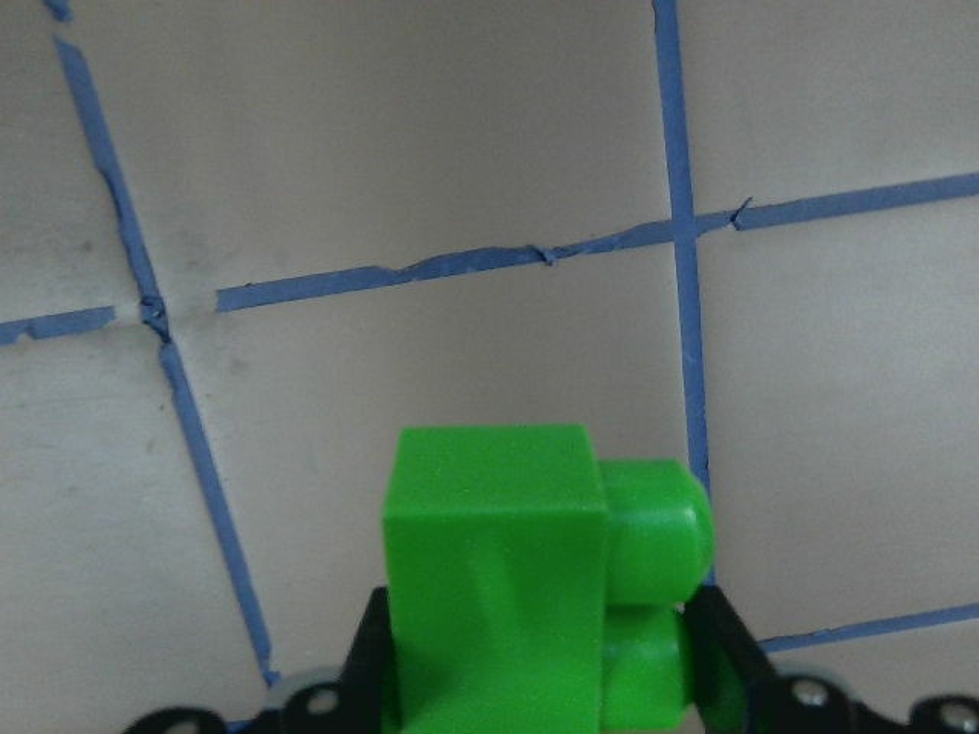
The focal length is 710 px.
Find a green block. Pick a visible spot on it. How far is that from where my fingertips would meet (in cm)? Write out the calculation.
Where the fingertips would meet: at (544, 623), depth ≈ 16.0 cm
Green block: at (508, 526), depth ≈ 11.5 cm
Ahead = object depth - fingertip depth = 11.5 - 16.0 = -4.5 cm
Right of the fingertips ≈ -0.9 cm
Down from the fingertips ≈ -3.2 cm
Total distance = √(ahead² + right² + down²) = √((-4.5)² + (-0.9)² + (-3.2)²) = 5.6 cm
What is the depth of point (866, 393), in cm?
34.9
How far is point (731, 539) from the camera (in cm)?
37.3
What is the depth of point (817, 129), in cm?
30.6
